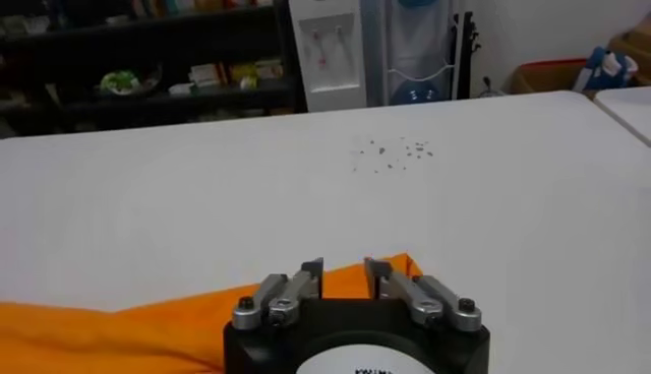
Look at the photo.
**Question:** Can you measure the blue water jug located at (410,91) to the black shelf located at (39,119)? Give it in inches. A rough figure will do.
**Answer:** Around 86 inches

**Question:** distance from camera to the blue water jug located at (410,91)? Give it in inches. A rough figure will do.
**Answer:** Around 66 inches

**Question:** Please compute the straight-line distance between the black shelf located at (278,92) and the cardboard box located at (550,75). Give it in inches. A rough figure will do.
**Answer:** Around 56 inches

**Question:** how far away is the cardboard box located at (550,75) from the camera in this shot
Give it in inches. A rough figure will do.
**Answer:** Around 69 inches

